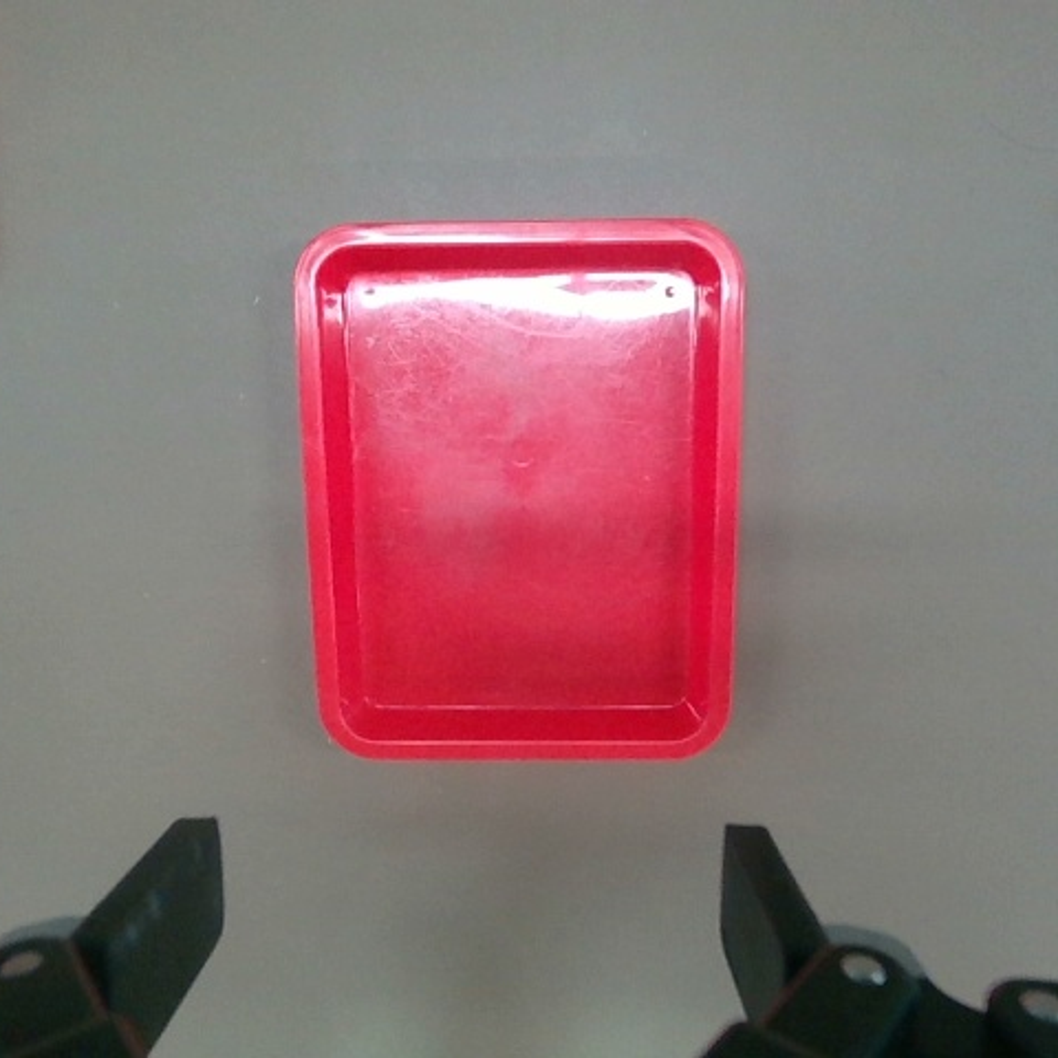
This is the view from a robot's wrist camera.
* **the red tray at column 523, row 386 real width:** 10.4 in
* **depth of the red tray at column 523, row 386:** 21.1 in
